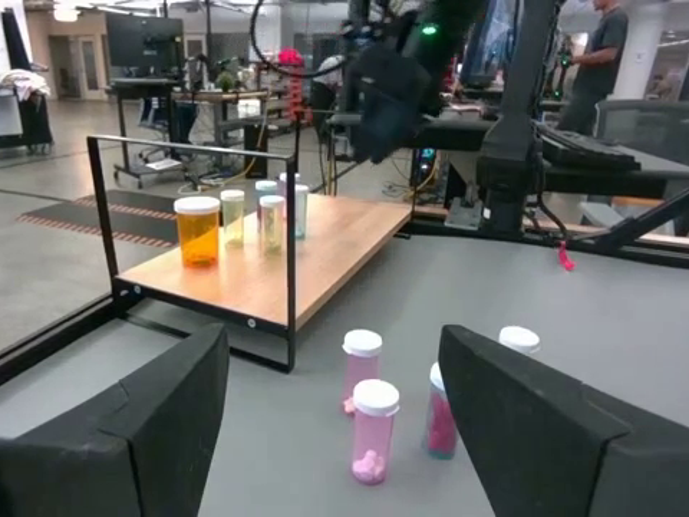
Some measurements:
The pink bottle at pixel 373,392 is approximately 2.2 centimetres in width.
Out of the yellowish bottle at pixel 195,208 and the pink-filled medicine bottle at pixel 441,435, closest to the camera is the pink-filled medicine bottle.
